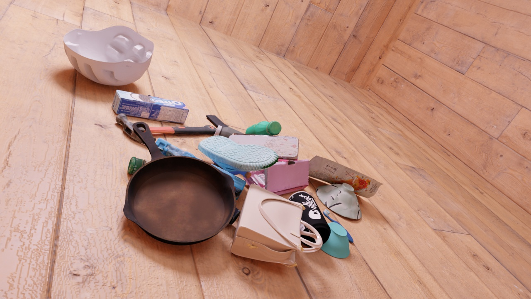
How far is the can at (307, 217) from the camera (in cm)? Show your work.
Endpoints: (305, 191), (323, 243)
True span ≈ 14.4 cm
Span in the image = √((323 − 305)² + (243 − 191)²) = 55 px
Focal length ≈ 380 px
Distance = focal length × true span / span in the image = 380 × 14.4 / 55 = 99.5 cm
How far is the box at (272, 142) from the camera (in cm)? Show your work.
Endpoints: (228, 138), (299, 145)
True span ≈ 21.8 cm
Span in the image = √((299 − 228)² + (145 − 138)²) = 71 px
Distance = focal length × true span / span in the image = 380 × 21.8 / 71 = 116.7 cm
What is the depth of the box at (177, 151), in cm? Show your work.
Endpoints: (157, 139), (242, 190)
True span ≈ 26.4 cm
Span in the image = √((242 − 157)² + (190 − 139)²) = 99 px
Distance = focal length × true span / span in the image = 380 × 26.4 / 99 = 101.3 cm
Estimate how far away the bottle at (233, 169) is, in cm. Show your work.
Endpoints: (213, 163), (250, 176)
True span ≈ 11.2 cm
Span in the image = √((250 − 213)² + (176 − 163)²) = 39 px
Distance = focal length × true span / span in the image = 380 × 11.2 / 39 = 109.1 cm
